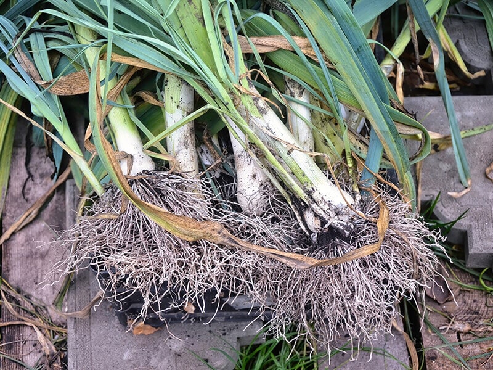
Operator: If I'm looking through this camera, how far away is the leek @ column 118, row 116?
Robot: The camera is 85.9 centimeters from the leek @ column 118, row 116.
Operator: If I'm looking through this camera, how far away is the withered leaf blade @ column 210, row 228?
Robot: The camera is 79.7 centimeters from the withered leaf blade @ column 210, row 228.
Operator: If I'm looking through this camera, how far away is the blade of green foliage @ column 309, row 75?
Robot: The camera is 83.1 centimeters from the blade of green foliage @ column 309, row 75.
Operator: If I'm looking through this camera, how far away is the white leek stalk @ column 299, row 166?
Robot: The camera is 82.0 centimeters from the white leek stalk @ column 299, row 166.
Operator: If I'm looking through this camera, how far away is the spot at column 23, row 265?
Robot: The camera is 109.0 centimeters from the spot at column 23, row 265.
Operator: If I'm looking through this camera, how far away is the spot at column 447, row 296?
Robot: The camera is 106.7 centimeters from the spot at column 447, row 296.
